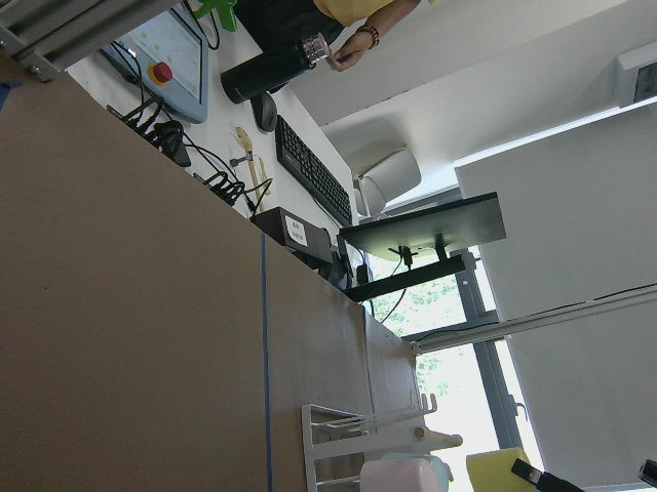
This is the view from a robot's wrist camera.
The estimated length of the bottle is 228 millimeters.
The estimated width of the bottle is 69 millimeters.
The camera sees the bottle at a depth of 959 millimeters.
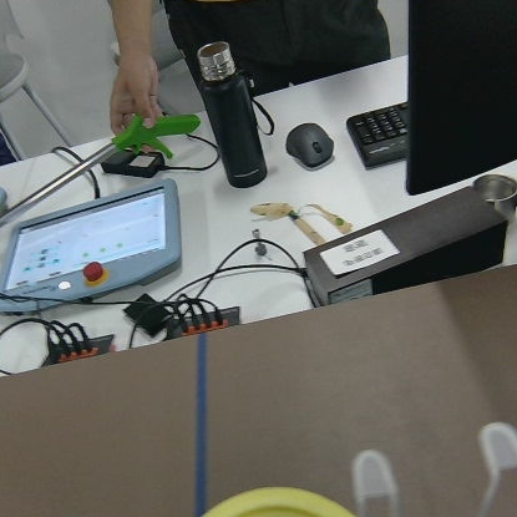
The camera sees the bottle at a depth of 838 millimeters.
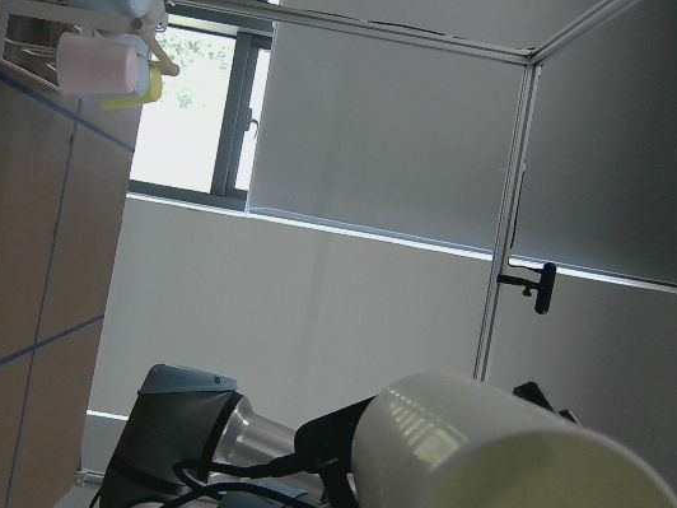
The camera sees the pink cup at a depth of 715 millimeters.
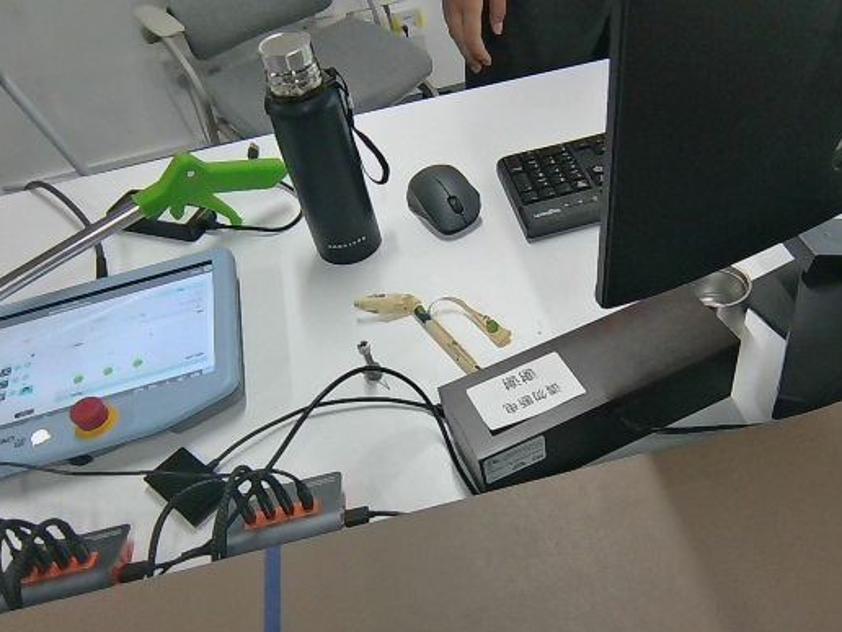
The camera sees the bottle at a depth of 676 millimeters.
